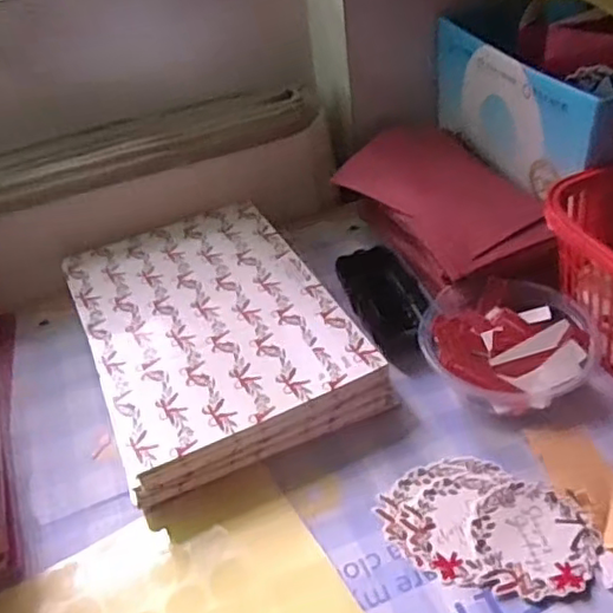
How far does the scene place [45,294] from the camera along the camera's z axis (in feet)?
2.025

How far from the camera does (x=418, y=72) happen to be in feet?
2.028

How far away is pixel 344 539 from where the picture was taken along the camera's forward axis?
401 mm

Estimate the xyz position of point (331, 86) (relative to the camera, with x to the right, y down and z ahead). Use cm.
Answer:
(2.4, -21.4, 65.9)

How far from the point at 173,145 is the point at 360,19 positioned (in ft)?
0.666

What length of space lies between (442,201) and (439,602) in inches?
12.02

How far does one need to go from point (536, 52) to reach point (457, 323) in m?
0.215

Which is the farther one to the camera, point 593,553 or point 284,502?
point 284,502

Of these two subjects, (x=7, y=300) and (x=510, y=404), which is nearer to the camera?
(x=510, y=404)

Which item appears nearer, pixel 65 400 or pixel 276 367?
pixel 276 367

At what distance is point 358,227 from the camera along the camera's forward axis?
64.4 centimetres

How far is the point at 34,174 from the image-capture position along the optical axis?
0.595 m

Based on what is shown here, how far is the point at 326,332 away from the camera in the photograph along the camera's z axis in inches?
18.89

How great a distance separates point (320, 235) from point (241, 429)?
0.886 ft

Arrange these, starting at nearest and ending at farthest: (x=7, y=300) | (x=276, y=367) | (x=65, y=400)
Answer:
(x=276, y=367) → (x=65, y=400) → (x=7, y=300)

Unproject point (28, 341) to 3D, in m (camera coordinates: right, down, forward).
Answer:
(-0.236, 0.030, 0.578)

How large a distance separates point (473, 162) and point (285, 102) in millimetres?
179

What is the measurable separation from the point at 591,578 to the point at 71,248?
48.9 centimetres

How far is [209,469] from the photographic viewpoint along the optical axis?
425mm

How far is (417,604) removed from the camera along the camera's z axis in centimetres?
36.7

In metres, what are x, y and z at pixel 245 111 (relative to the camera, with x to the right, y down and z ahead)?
(-0.057, -0.182, 0.633)

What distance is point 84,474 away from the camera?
462 millimetres

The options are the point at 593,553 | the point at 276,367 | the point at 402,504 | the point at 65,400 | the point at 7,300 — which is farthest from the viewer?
the point at 7,300
